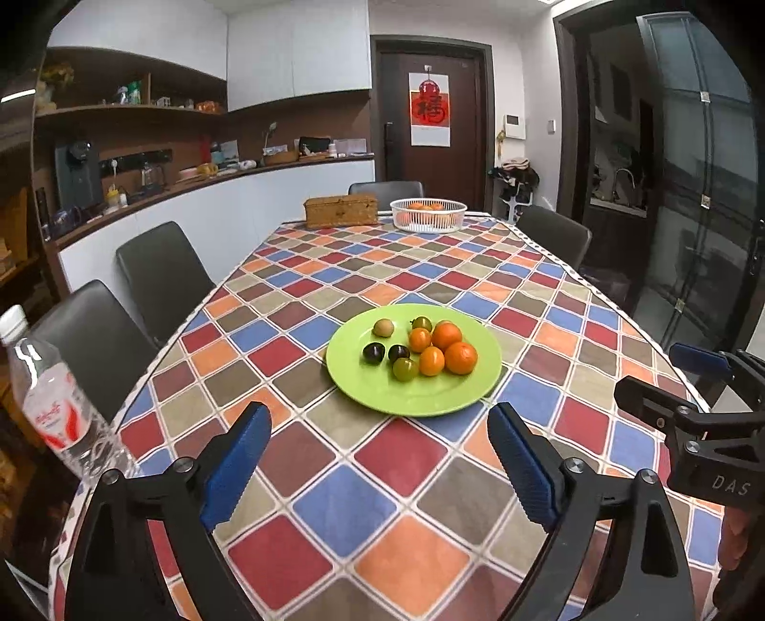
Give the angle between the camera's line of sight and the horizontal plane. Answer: 30 deg
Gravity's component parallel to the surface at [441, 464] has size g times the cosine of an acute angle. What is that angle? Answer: 90 deg
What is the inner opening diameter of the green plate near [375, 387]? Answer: 7.7 inches
